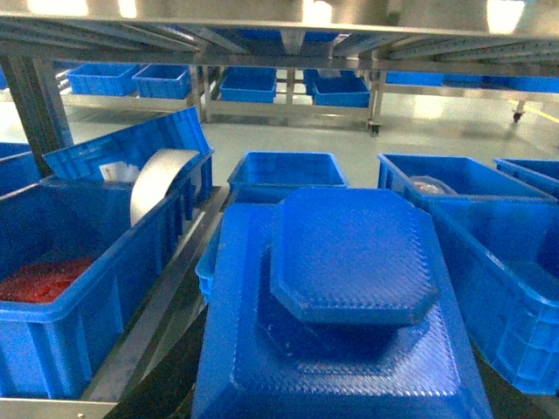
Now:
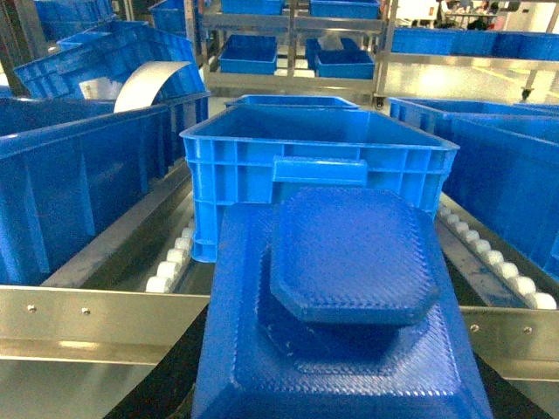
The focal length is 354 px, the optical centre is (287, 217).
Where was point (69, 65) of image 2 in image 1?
[91, 153]
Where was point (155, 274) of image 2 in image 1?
hidden
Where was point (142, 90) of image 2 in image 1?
[157, 181]
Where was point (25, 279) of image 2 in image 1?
[74, 390]
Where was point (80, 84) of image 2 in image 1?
[100, 166]
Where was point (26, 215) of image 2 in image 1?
[77, 344]
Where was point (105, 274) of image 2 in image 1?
[135, 379]
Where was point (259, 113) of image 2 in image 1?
[259, 194]
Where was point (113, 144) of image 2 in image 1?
[136, 250]
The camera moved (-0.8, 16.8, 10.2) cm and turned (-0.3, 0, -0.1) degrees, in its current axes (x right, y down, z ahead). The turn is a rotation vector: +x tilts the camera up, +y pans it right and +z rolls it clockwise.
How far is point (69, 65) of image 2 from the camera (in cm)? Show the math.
Same point in image 1: (91, 153)
Lens distortion: small
Without the rotation = (91, 153) rotated by (0.3, 0, 0.1) degrees = (91, 151)
Disparity in y = 151 - 65 = 86 px
Pixels from centre = 151 - 217 = -66 px
Depth = (focal length · move down - pixels from centre · move ahead) / disparity = (354 · 16.8 - (-66) · 10.2) / 86 = (5947.2 - (-673.2)) / 86 = 6620.4 / 86 = 77.0 cm
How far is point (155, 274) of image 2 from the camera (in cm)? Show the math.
Same point in image 1: hidden, so can't triangulate
Estimated depth ≈ 46.6 cm
